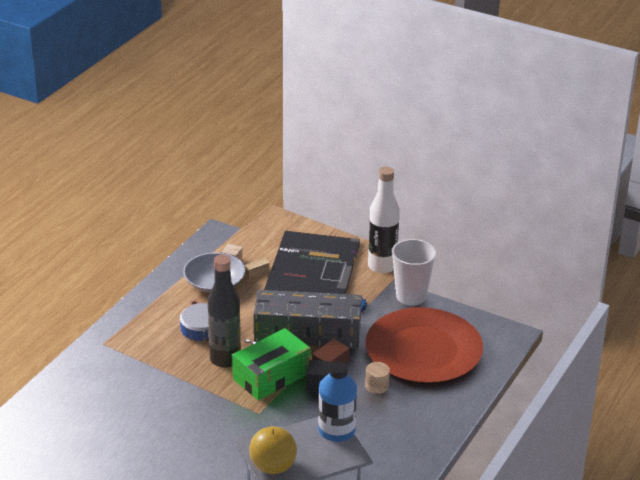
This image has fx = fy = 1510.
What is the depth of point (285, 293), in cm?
293.5
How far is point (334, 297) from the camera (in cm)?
292.6
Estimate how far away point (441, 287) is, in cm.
348.3
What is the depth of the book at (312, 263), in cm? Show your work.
Physical size ≈ 16.0 cm
Endpoints: (275, 260), (352, 268)
Size in pixels = √((352 − 275)² + (268 − 260)²) = 77 px
Depth = focal length × physical size / size in pixels = 1510 × 16.0 / 77 = 313.8 cm
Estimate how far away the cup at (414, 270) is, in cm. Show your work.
Physical size ≈ 13.0 cm
Endpoints: (414, 239), (414, 304)
Size in pixels = 304 − 239 = 65 px
Depth = focal length × physical size / size in pixels = 1510 × 13.0 / 65 = 302.0 cm
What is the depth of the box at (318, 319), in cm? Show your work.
Physical size ≈ 20.4 cm
Endpoints: (253, 316), (360, 321)
Size in pixels = √((360 − 253)² + (321 − 316)²) = 107 px
Depth = focal length × physical size / size in pixels = 1510 × 20.4 / 107 = 287.9 cm
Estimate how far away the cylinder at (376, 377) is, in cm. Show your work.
Physical size ≈ 5.7 cm
Endpoints: (376, 393), (378, 362)
Size in pixels = √((378 − 376)² + (393 − 362)²) = 31 px
Depth = focal length × physical size / size in pixels = 1510 × 5.7 / 31 = 277.6 cm
